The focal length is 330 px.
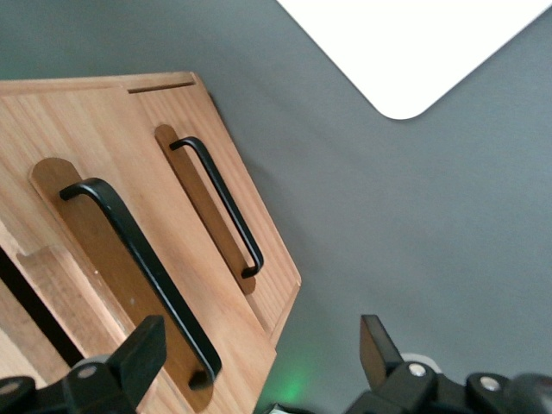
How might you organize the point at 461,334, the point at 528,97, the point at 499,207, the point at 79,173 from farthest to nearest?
the point at 461,334 → the point at 499,207 → the point at 528,97 → the point at 79,173

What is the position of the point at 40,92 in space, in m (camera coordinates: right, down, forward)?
(-0.163, -0.078, 0.224)

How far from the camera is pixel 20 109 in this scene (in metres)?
0.210

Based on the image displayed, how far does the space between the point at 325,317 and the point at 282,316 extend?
0.131 m

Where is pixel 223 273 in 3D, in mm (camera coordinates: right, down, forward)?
(-58, 69, 343)

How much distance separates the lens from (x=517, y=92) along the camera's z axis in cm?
34.3

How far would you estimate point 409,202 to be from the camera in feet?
1.390

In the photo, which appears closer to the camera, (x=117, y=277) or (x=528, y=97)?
(x=117, y=277)

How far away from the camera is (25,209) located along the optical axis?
7.58 inches

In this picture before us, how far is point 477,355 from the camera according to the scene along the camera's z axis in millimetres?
480

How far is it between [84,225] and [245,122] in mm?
277

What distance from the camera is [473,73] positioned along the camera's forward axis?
34.8 cm

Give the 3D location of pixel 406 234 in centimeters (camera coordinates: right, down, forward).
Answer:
(16.9, 3.6, 44.2)

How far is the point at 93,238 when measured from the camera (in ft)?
0.719

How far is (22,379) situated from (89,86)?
24.0 cm

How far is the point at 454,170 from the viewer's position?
392mm

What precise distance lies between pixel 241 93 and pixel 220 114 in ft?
0.141

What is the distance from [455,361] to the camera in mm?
495

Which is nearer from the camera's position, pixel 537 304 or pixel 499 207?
pixel 499 207

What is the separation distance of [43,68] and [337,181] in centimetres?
48.8

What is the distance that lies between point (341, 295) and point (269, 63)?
1.145 ft

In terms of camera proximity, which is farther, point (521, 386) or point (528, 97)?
point (528, 97)

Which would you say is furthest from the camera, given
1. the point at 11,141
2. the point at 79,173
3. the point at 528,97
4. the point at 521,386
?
the point at 528,97
